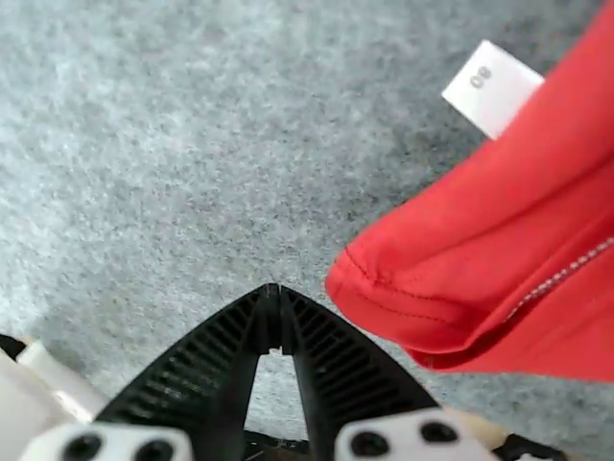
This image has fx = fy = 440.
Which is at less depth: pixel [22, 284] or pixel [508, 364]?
Pixel [508, 364].

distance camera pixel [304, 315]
4.6 in.

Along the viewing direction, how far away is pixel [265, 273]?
6.5 in.

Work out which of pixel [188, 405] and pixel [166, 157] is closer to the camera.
Pixel [188, 405].

